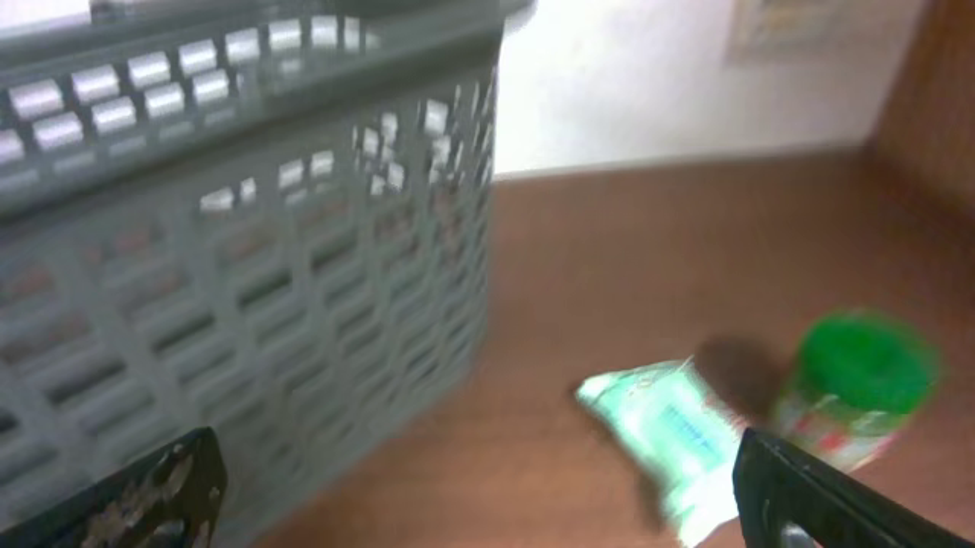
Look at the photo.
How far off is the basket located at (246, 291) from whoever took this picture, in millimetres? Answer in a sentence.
The camera is 215 mm from the basket located at (246, 291).
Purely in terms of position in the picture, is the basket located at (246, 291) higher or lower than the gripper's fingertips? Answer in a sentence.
The basket located at (246, 291) is higher in the picture.
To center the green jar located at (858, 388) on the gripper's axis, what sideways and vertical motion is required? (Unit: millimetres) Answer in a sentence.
The alignment correction needed for the green jar located at (858, 388) in the end effector's frame is 216 mm right and 108 mm down.
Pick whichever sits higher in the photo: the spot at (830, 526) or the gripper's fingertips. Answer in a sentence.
The gripper's fingertips are higher in the photo.
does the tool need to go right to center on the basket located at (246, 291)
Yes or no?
No.
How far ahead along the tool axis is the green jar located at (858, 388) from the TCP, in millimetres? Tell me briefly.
Close to 159 mm.
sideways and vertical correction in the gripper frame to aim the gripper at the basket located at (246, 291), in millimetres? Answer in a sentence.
In the end effector's frame, pointing the fingers straight at the basket located at (246, 291) calls for a shift of 104 mm left and 26 mm down.
